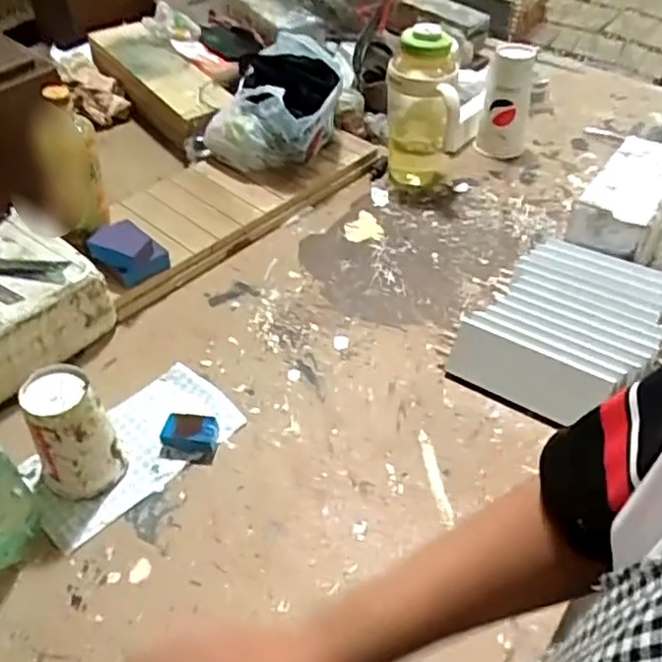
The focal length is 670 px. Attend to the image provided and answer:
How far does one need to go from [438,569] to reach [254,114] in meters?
0.852

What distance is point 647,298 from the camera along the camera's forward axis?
0.794 metres

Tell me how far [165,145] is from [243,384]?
65.5cm

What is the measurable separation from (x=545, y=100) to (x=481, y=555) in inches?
45.03

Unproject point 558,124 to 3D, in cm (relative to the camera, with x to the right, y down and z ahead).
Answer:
(46.3, -42.1, 135.7)

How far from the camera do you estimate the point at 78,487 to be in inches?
26.23

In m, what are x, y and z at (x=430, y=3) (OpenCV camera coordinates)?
(0.250, -0.826, 1.677)

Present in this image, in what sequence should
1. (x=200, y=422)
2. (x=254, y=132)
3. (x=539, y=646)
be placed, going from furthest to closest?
(x=254, y=132) > (x=200, y=422) > (x=539, y=646)

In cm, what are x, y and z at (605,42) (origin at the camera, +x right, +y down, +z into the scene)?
(103.1, -108.3, 250.1)

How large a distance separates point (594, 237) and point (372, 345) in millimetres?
323

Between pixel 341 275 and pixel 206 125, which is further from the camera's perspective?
pixel 206 125

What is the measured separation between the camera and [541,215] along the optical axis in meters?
1.051

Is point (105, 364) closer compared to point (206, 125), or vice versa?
point (105, 364)

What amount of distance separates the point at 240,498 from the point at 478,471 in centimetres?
24.6

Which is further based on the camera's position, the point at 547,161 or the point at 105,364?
the point at 547,161

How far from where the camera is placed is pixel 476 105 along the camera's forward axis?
1.261 metres

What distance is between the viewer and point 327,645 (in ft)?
1.338

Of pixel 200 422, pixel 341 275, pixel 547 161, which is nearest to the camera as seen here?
pixel 200 422

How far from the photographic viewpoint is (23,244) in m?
0.829

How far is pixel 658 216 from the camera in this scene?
33.50 inches

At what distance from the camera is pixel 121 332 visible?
2.782 ft

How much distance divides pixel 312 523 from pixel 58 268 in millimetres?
433

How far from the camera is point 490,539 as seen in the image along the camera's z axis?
16.57 inches
